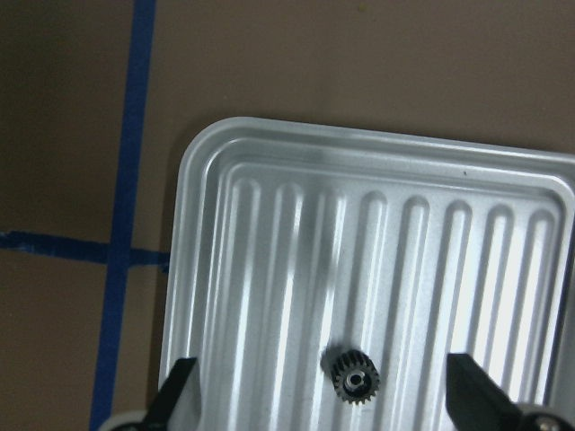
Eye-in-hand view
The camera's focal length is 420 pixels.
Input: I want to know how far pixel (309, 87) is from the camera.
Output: approx. 7.6 inches
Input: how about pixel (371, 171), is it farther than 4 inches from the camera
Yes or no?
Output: yes
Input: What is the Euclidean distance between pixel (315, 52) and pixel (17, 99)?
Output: approx. 5.5 inches
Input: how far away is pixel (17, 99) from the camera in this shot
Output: approx. 7.5 inches
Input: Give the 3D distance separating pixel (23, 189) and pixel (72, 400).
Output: approx. 4.1 inches
